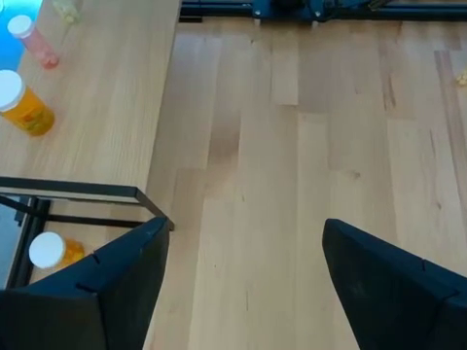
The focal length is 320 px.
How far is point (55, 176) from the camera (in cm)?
34.8
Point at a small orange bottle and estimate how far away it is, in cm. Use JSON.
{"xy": [7, 97], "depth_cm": 31.6}
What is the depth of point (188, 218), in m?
0.473
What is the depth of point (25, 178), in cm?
31.5
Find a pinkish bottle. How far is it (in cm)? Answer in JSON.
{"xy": [22, 28], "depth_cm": 35.0}
